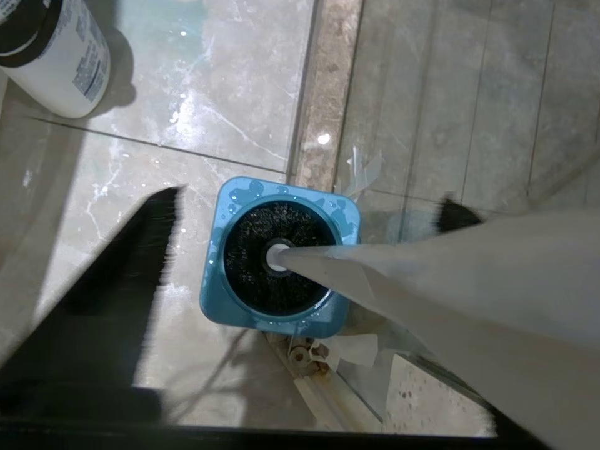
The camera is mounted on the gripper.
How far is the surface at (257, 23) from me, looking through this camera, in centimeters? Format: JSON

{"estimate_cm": 45.9}

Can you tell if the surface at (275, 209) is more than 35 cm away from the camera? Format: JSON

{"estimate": false}

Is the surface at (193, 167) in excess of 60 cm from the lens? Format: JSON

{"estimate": false}

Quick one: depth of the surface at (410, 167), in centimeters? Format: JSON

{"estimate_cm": 47.2}

